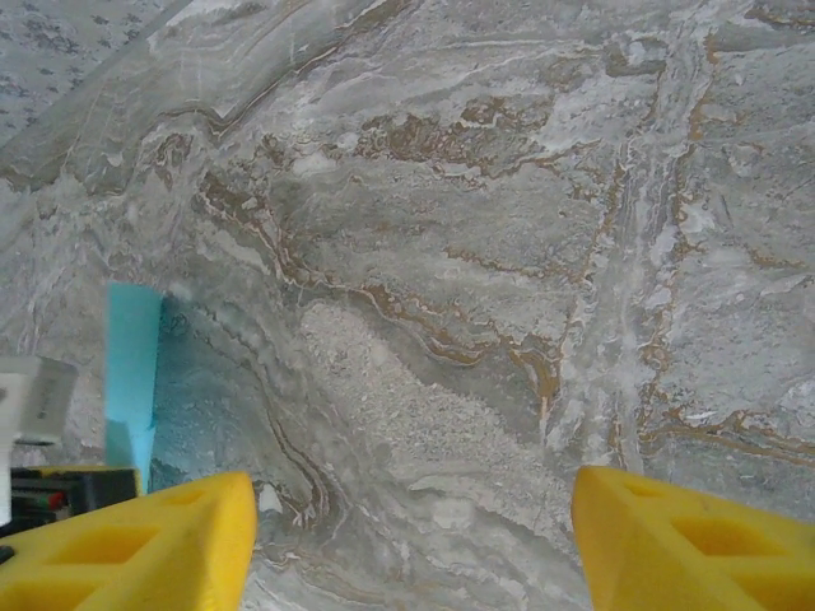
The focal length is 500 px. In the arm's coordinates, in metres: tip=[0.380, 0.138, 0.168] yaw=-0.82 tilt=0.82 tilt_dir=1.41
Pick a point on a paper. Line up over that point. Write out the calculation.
Paper: pixel (131, 369)
Where the gripper would land: (602, 433)
Gap right in the picture ≈ -0.342 m
Gap up in the picture ≈ 0.041 m
Picture right, in the arm's axes = (cos(yaw), sin(yaw)) = (cos(-0.82), sin(-0.82)) = (0.682, -0.731)
Picture up, in the arm's axes = (-sin(yaw), cos(yaw)) = (0.731, 0.682)
Move = gap right * picture right + gap up * picture up = -0.342 * (0.682, -0.731) + 0.041 * (0.731, 0.682) = (-0.203, 0.278) m
Goal = tip + move = (0.380, 0.138) + (-0.203, 0.278) = (0.177, 0.416) m
Length of the move = sqrt((-0.203)^2 + 0.278^2) = 0.344 m
Lined up before the move (within 0.02 m)? 0.344 >= 0.02, so no
